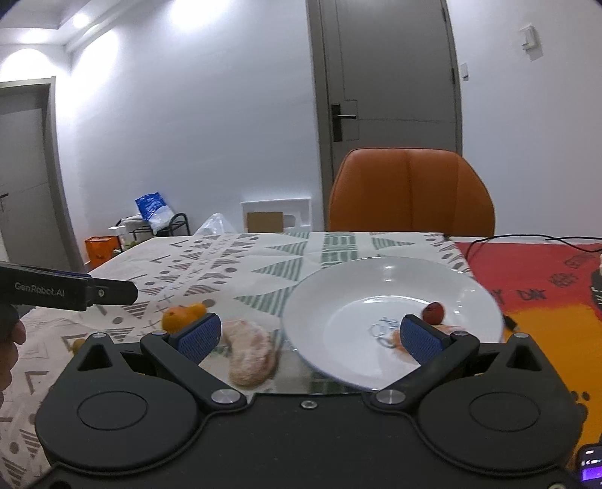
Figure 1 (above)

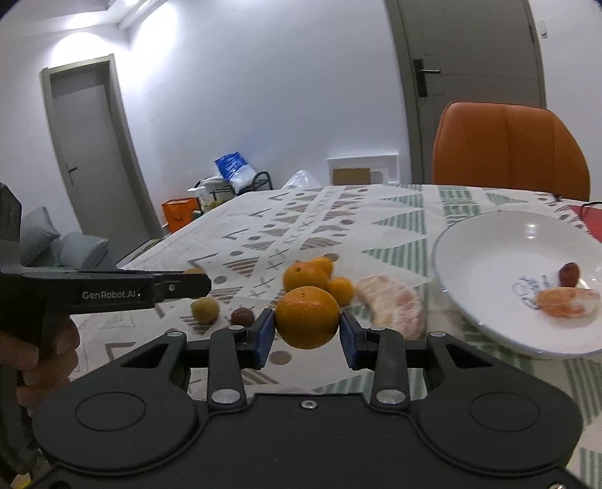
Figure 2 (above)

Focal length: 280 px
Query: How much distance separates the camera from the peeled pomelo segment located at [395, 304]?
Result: About 216 millimetres
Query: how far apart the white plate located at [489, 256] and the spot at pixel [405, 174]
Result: About 1510 millimetres
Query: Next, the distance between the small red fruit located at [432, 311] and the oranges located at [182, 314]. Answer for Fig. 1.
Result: About 254 millimetres
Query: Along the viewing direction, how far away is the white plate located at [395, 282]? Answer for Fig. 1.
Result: About 321 millimetres
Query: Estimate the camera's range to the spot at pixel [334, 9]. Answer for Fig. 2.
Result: About 1236 millimetres
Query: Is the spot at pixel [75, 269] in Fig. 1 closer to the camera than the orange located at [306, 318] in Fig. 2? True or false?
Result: False
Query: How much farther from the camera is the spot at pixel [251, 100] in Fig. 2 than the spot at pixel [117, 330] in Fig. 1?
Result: 1484 millimetres
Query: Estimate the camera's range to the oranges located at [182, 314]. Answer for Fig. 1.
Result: About 267 millimetres
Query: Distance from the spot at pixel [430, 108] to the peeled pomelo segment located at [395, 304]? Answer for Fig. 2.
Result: About 1554 millimetres
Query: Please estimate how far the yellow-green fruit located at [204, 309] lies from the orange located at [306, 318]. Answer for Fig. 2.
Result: About 171 millimetres
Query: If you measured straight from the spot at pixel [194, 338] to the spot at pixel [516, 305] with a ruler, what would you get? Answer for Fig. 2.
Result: About 295 millimetres
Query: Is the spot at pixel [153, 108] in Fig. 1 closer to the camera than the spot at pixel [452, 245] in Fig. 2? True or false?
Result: False
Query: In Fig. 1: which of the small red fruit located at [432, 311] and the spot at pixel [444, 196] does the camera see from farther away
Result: The spot at pixel [444, 196]
